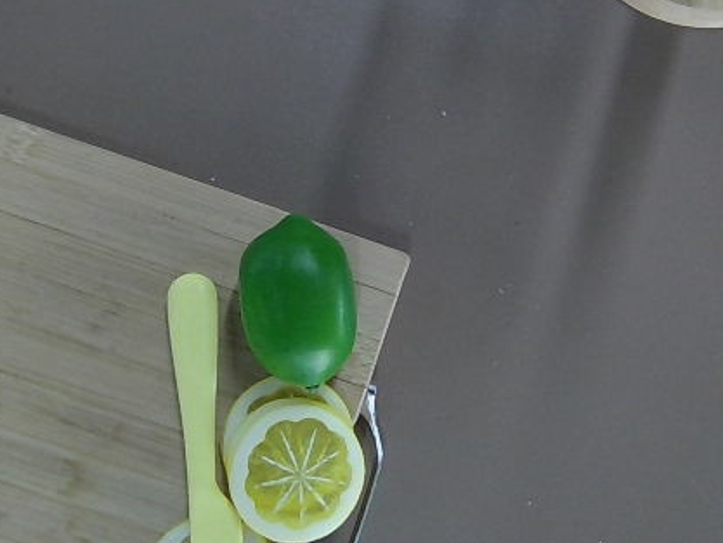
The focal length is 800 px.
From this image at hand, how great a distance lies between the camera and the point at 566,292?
0.390 metres

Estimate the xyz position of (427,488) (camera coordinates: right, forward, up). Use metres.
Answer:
(0.031, 0.384, -0.103)

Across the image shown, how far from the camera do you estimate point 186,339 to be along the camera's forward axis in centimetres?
36.1

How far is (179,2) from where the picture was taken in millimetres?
391

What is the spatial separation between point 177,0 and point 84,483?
230mm

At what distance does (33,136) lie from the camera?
0.370 metres

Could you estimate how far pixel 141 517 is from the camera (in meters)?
0.363

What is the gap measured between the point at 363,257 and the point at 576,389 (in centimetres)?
12.3

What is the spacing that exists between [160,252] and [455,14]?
0.184 m

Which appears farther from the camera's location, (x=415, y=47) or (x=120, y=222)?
(x=415, y=47)

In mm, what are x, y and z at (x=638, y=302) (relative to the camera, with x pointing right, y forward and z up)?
(137, 391, -15)

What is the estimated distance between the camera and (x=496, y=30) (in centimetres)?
39.5

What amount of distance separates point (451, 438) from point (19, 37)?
282 mm

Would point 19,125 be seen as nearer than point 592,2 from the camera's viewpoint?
Yes

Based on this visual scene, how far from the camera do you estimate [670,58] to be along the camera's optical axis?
397 mm

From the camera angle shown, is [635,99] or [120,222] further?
[635,99]

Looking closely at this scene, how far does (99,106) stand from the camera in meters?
0.387

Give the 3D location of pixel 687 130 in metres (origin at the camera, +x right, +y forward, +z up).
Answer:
(0.164, 0.395, 0.071)

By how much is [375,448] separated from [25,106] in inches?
9.16

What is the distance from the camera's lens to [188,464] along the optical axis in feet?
1.174

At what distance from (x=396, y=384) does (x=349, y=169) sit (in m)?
0.106
